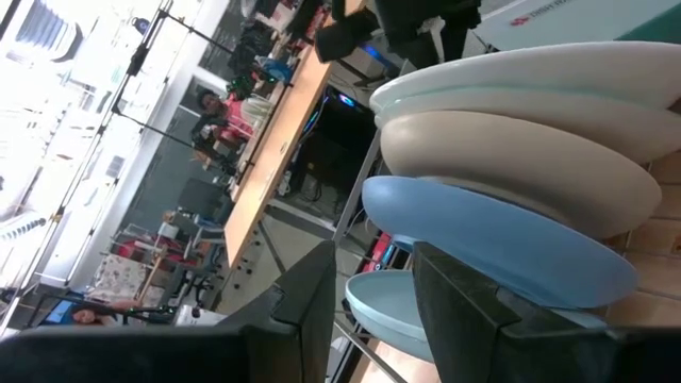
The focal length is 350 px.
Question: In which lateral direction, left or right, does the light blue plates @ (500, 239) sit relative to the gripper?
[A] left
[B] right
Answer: [B]

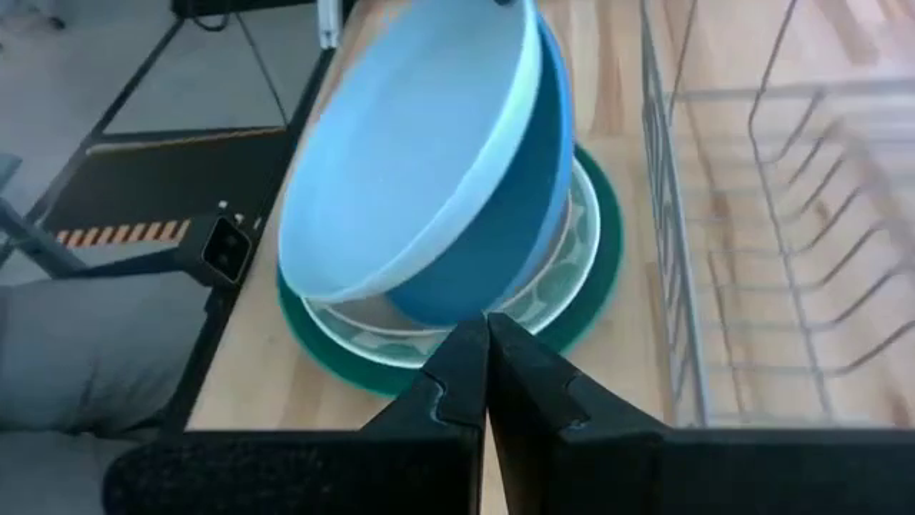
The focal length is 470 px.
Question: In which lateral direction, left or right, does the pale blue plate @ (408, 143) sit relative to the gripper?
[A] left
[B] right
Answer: [A]

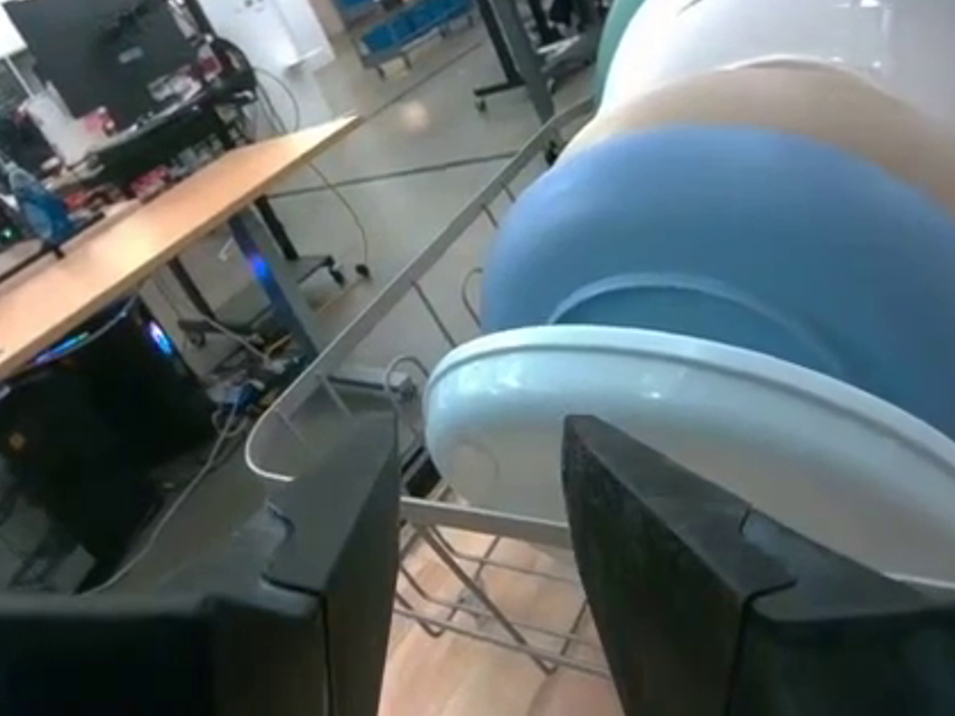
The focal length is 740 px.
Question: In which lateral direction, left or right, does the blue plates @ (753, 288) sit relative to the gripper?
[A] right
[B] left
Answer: [A]

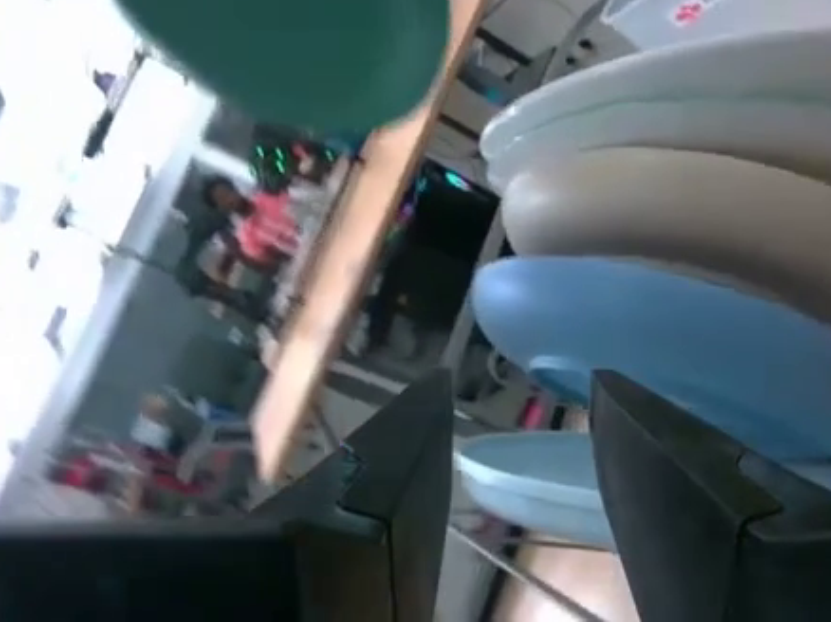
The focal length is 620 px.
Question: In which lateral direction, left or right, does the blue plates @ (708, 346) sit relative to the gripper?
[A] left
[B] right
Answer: [B]

